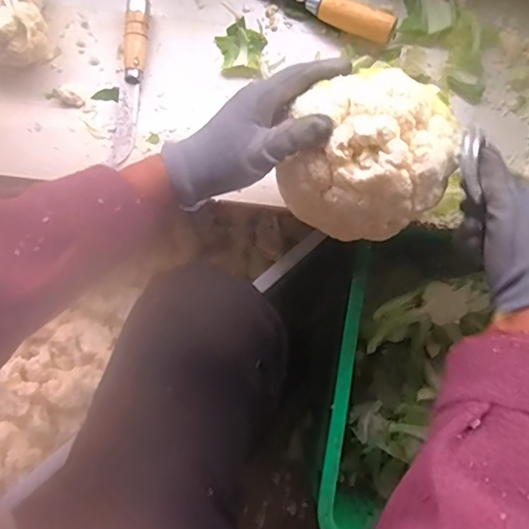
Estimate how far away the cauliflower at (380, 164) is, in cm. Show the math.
Endpoints: (275, 166), (457, 166)
Real size ≈ 14.7 cm
Size in the image = 457 − 275 = 182 px
Focal length ≈ 520 px
Distance from the camera = focal length × real size ÷ size in the image = 520 × 14.7 ÷ 182 = 42.0 cm
